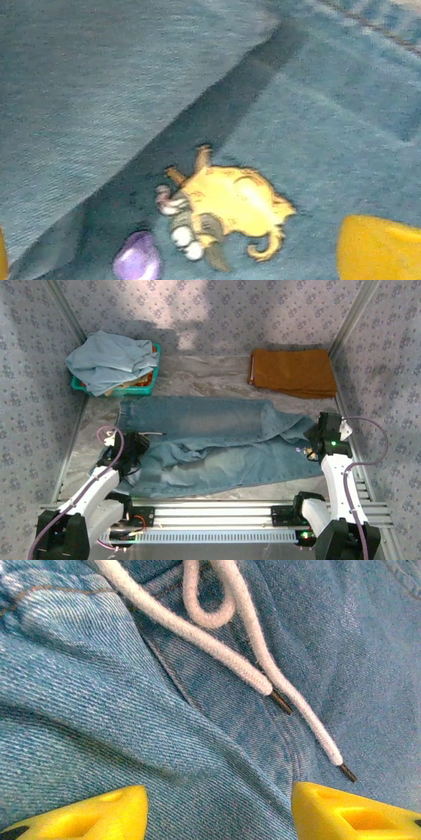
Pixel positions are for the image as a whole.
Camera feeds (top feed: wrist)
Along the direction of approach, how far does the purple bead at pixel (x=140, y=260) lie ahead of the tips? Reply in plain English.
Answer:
Roughly 7.5 centimeters ahead of the tips.
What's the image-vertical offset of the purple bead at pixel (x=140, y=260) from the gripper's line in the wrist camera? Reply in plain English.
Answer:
9.0 centimeters down in the tool frame.
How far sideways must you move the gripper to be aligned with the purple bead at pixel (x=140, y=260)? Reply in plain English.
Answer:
That's 1.3 centimeters to the left.
